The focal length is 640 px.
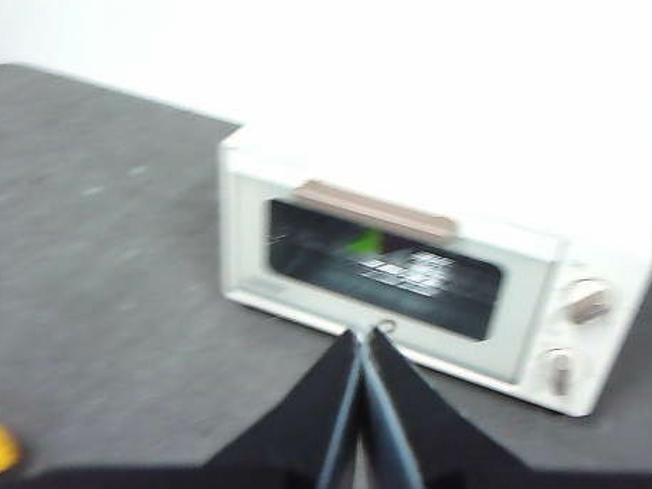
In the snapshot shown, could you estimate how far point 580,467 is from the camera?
21.56 inches

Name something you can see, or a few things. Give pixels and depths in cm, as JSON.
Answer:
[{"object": "oven", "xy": [615, 258], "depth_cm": 45.8}]

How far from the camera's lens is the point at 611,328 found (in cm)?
49.1

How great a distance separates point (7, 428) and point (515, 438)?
429mm

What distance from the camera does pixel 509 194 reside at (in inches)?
19.96

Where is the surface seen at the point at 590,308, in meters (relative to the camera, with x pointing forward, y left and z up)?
(0.480, -0.202, -0.049)

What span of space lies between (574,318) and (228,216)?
315 millimetres

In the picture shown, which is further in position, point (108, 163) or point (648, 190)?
point (108, 163)

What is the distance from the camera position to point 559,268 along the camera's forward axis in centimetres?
48.3

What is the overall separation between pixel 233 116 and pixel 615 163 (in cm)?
62.4

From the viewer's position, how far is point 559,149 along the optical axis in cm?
57.8

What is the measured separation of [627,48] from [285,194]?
468 millimetres

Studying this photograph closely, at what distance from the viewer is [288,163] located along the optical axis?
537 mm

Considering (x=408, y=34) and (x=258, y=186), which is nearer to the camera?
(x=258, y=186)

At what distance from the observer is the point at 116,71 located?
3.475 ft

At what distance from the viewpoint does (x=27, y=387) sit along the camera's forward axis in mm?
583

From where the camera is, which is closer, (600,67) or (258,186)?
(258,186)

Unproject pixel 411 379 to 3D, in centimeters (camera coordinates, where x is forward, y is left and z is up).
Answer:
(10.6, -1.4, -2.2)
